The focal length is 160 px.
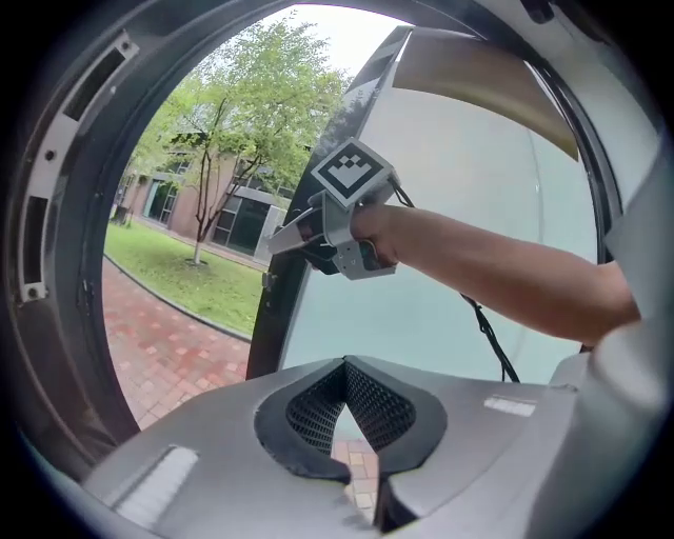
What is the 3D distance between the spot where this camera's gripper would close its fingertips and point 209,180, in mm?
4466

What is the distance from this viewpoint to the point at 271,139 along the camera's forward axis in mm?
2103

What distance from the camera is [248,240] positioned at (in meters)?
6.388

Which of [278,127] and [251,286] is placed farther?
[251,286]

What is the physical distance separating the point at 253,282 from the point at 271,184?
10.513 ft

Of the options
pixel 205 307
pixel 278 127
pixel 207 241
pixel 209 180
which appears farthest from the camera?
pixel 207 241

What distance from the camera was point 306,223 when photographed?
0.577 feet

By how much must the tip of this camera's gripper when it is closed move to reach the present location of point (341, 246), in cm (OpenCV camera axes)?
(-0.6, -7.8, 5.5)

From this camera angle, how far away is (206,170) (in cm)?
251.8

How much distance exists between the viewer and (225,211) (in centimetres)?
613.3

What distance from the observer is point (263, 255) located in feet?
21.383

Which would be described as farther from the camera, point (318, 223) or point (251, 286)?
point (251, 286)

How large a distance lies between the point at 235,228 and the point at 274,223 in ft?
6.143

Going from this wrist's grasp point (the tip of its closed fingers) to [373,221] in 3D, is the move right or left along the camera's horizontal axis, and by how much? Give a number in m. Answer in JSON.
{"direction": "right", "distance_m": 0.026}

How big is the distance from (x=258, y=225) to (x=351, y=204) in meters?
7.428

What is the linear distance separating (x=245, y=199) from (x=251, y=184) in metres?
0.730

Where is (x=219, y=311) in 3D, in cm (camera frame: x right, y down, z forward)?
(-164.2, 56.1, 182.7)

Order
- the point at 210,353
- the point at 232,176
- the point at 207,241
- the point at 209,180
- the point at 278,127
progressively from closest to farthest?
the point at 210,353
the point at 278,127
the point at 209,180
the point at 232,176
the point at 207,241

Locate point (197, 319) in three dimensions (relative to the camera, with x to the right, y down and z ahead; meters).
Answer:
(-1.685, 0.587, 1.459)

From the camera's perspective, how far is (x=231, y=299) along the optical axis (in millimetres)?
2298

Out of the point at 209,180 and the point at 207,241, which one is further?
the point at 207,241

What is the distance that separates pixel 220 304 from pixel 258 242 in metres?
5.108

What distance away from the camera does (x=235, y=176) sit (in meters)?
3.294

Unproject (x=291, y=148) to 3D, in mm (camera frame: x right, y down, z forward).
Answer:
(-838, -2093, 2279)

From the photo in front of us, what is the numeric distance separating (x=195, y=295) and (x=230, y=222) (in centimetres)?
574.1

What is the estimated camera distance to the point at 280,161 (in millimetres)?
2611

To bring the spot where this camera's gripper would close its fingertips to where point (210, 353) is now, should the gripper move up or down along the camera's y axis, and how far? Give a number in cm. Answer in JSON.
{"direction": "down", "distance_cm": 71.5}
